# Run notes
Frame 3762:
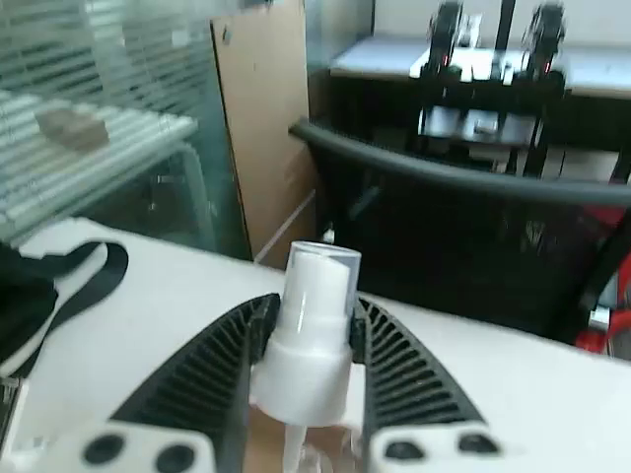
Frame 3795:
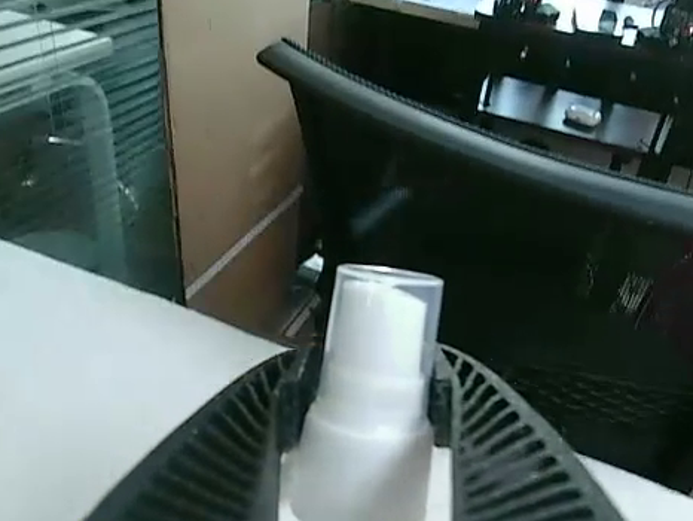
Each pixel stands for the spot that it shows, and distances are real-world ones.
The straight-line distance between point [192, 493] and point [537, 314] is 630 mm.
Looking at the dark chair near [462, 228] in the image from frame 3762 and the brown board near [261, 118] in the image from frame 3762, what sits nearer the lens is the dark chair.
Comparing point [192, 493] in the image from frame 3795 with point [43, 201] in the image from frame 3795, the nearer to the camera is point [192, 493] in the image from frame 3795.
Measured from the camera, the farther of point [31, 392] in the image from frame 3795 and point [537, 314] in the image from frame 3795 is point [537, 314] in the image from frame 3795.
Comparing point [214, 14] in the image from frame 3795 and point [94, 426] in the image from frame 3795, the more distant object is point [214, 14] in the image from frame 3795.
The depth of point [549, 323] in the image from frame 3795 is 684 mm.
